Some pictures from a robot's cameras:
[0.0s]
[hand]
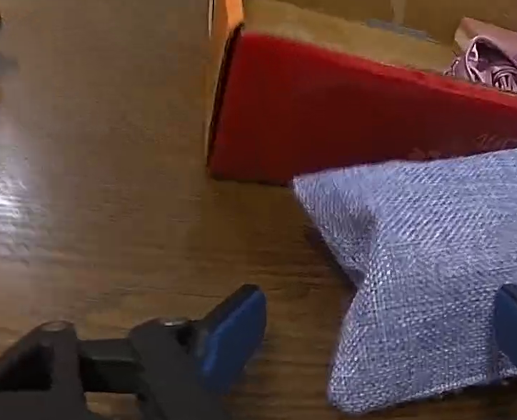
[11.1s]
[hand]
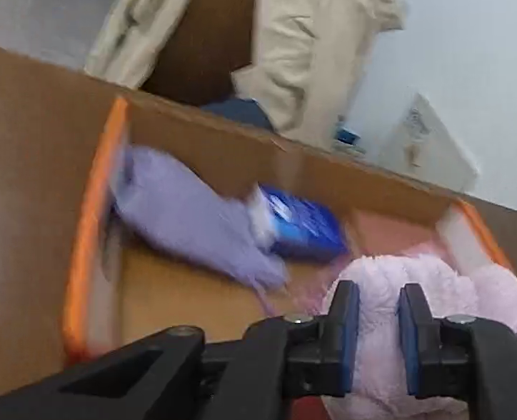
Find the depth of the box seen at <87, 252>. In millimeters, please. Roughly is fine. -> Roughly 263 millimetres.
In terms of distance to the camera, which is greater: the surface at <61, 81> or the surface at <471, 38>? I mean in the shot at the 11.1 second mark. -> Looks like the surface at <471, 38>.
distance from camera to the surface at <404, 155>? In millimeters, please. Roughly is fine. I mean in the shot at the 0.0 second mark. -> Depth: 233 millimetres.
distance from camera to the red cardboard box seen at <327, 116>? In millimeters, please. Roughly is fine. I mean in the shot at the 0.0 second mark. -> Roughly 214 millimetres from the viewpoint.
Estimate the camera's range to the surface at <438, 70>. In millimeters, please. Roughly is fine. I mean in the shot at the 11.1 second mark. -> Estimated at 1450 millimetres.
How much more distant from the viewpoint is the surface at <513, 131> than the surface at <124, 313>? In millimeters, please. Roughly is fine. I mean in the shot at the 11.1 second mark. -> That's about 767 millimetres.
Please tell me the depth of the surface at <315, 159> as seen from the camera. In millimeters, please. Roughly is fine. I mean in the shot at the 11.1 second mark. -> Roughly 442 millimetres.
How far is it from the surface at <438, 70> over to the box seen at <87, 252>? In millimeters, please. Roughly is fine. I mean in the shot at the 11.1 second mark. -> About 1399 millimetres.
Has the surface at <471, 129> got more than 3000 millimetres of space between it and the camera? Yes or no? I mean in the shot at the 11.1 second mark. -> No.
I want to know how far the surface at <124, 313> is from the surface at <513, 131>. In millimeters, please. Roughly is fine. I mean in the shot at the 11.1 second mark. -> 1038 millimetres or so.
